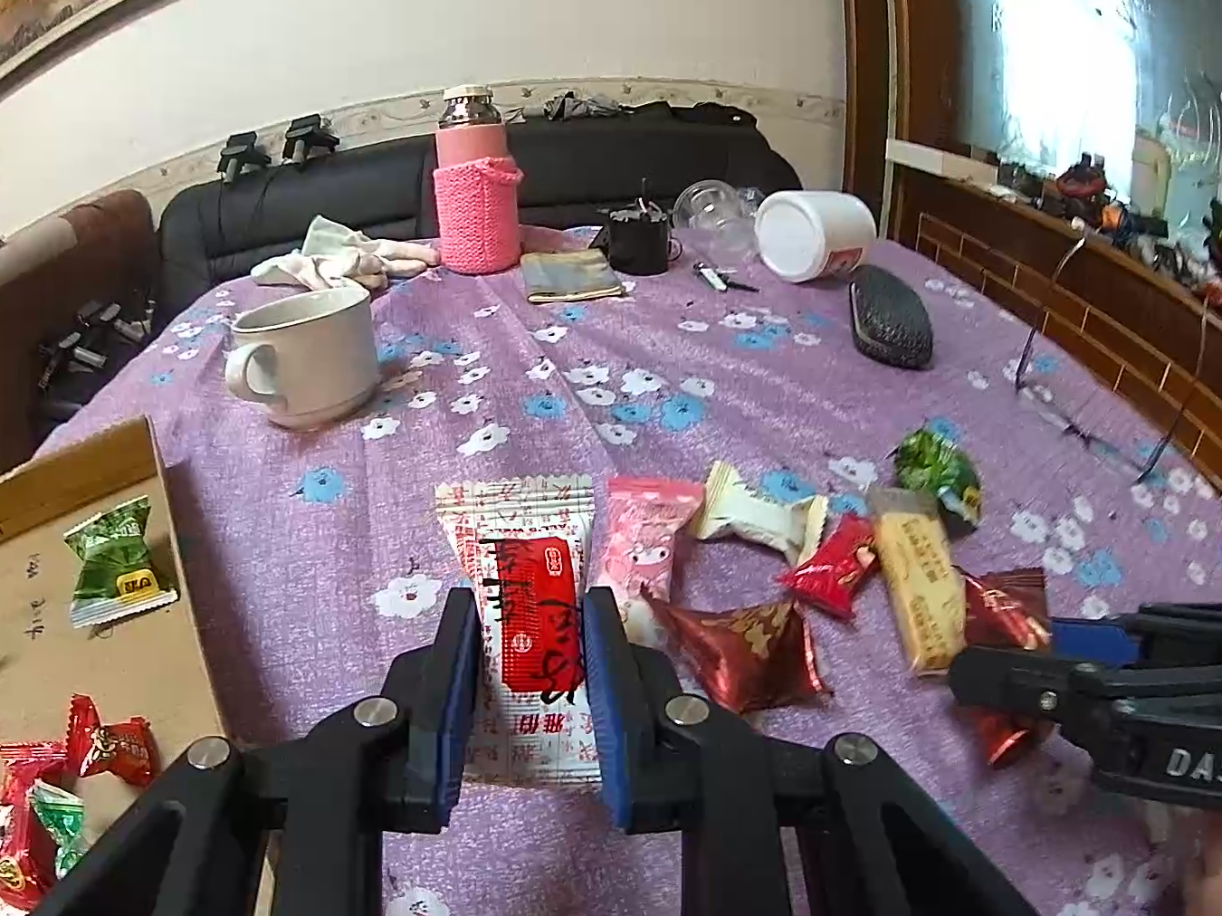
**Question:** Put a dot at the midpoint of the white-and-red snack packet at <516, 533> and the dark red foil snack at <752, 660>: is the dark red foil snack to the dot's right or left?
**Answer:** right

**Question:** Suppose the white-and-red snack packet at <516, 533> was accidentally set down in the dark red foil snack's spot. To return it, should it go right or left in this view?
**Answer:** left

